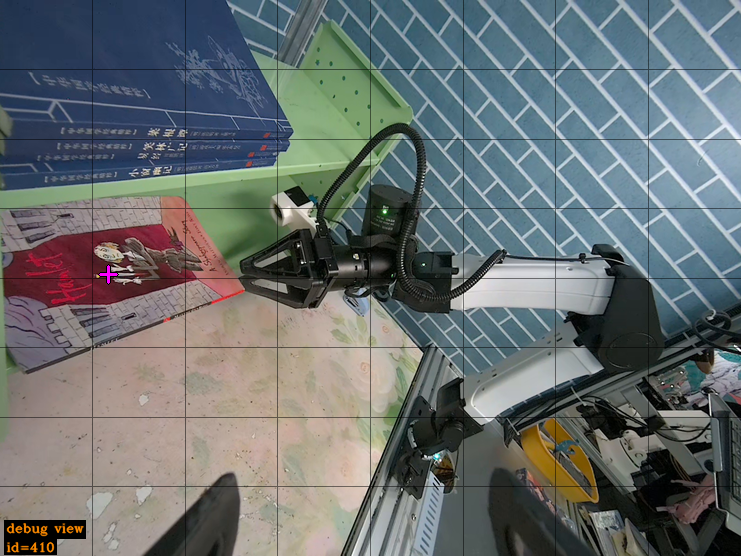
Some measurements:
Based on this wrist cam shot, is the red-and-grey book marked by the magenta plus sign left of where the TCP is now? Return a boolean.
true
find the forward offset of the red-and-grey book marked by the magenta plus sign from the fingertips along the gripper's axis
about 209 mm
